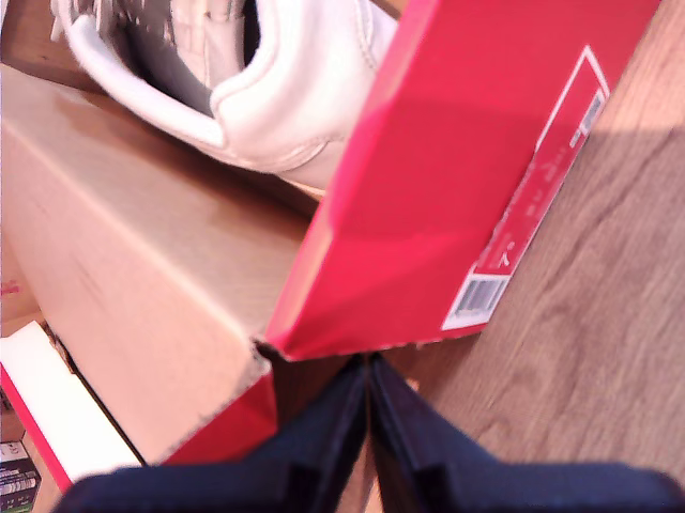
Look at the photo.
Find the distance between the point at [475, 342] and the camera. Use metres. Roughly is fine. Approximately 0.19 m.
Depth check: which is nearer the camera, the point at [502, 384] or the point at [49, 480]? The point at [502, 384] is in front.
Which one's nearer, the point at [87, 478] or the point at [571, 325]? That would be the point at [87, 478].
